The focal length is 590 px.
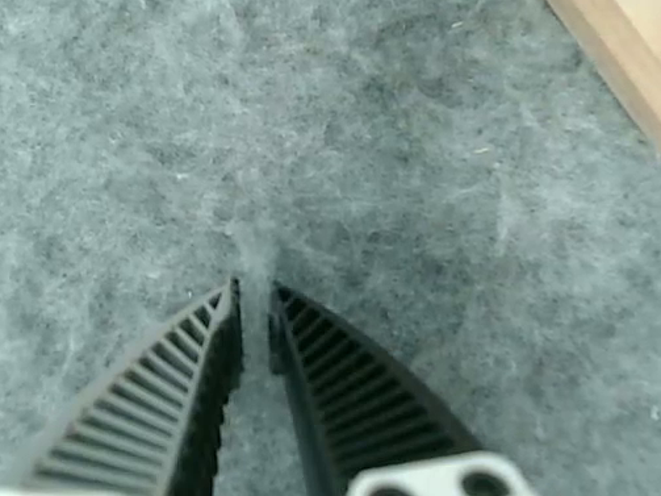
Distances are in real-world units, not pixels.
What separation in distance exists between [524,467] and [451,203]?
6.7cm

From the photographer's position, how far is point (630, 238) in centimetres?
15.8

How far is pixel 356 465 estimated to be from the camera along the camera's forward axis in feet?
0.277

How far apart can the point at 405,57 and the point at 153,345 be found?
0.348ft

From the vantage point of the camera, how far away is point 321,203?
0.158 metres

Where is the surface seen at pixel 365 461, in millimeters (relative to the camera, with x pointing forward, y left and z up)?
(85, -5, -30)

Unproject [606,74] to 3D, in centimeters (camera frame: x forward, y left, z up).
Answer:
(16.6, -7.6, 4.8)

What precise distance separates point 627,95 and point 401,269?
0.078 m

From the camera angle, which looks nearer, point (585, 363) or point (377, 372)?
point (377, 372)

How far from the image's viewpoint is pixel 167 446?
3.40 inches

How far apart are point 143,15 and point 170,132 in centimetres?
3.6

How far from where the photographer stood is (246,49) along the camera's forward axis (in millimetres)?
165

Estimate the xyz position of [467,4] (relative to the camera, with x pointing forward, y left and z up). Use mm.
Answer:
(170, -39, 69)

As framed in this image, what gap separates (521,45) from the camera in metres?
0.168

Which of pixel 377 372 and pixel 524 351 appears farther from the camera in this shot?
pixel 524 351

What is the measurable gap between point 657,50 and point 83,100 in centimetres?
15.7

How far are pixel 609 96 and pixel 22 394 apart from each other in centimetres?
17.3

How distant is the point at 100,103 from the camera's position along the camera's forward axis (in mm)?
161

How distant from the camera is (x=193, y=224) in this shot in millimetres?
156

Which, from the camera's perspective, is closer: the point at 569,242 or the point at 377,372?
the point at 377,372

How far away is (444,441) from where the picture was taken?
88 millimetres
